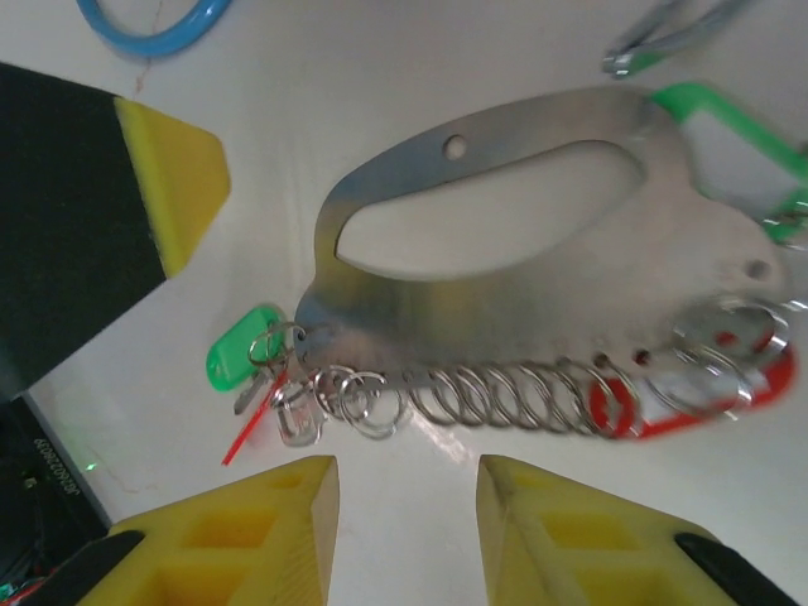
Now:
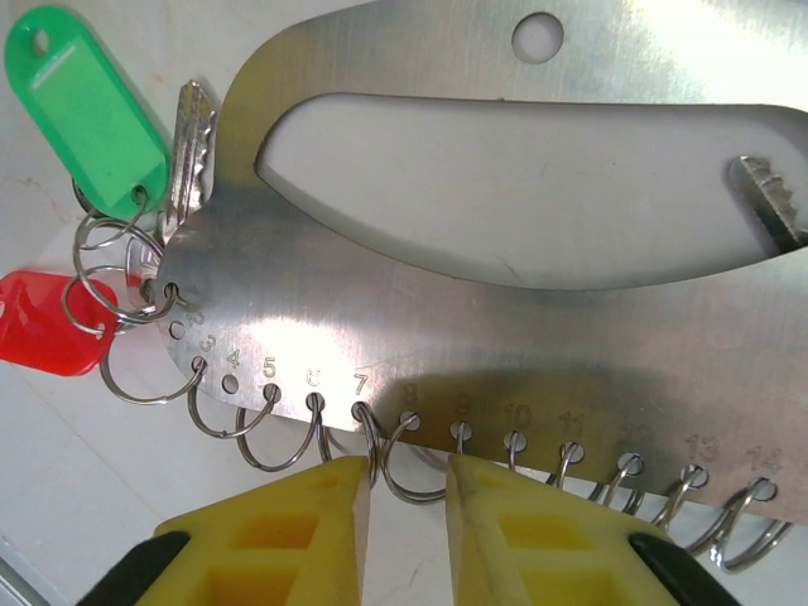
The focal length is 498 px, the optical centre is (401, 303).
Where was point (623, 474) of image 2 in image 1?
moved
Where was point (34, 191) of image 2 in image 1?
hidden
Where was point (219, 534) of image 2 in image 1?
on the gripper
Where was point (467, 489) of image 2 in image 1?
on the gripper
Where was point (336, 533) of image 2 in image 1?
on the gripper
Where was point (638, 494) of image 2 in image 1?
moved
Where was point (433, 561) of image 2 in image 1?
out of view
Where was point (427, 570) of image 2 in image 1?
out of view
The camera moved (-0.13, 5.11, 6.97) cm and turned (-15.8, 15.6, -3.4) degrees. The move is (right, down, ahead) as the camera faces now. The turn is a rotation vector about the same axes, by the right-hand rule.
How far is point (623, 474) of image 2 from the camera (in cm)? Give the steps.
In image 1: it moved, so can't triangulate
Depth ≈ 8.8 cm
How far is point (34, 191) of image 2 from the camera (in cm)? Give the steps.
In image 1: hidden, so can't triangulate
Depth ≈ 11.8 cm
